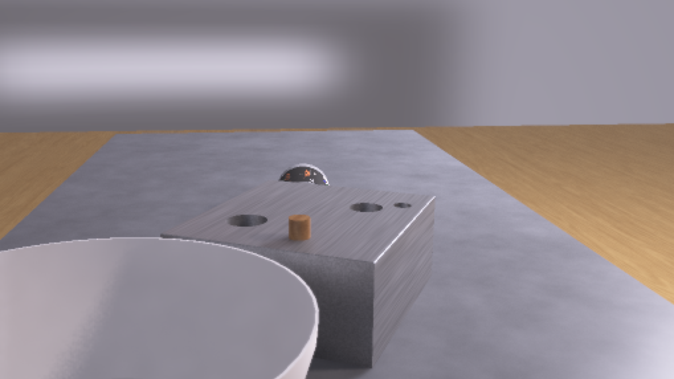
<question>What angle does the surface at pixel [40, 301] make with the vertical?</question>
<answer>around 33 deg</answer>
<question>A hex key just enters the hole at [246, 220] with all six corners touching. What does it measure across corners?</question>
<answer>around 3 cm</answer>
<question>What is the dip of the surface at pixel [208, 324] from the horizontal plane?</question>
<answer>around 48 deg</answer>
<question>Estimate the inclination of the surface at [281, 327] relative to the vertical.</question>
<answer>around 29 deg</answer>
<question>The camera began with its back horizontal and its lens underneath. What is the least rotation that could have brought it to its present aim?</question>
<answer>around 76 deg</answer>
